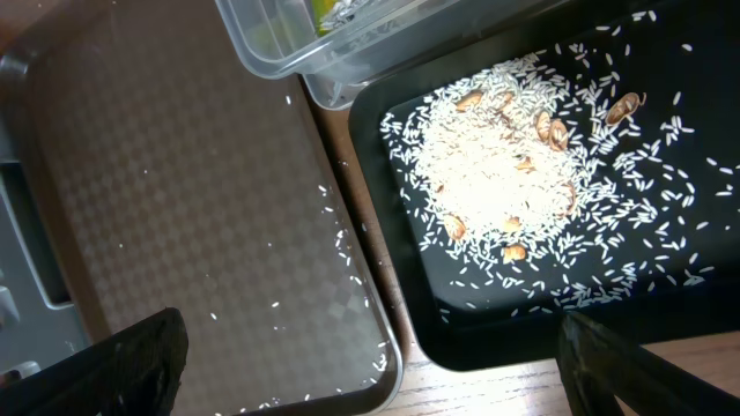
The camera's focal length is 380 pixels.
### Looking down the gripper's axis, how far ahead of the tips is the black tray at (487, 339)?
12 cm more.

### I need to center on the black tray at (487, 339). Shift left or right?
Confirmed: right.

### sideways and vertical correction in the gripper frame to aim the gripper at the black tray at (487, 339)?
It's 8 cm right and 12 cm down.

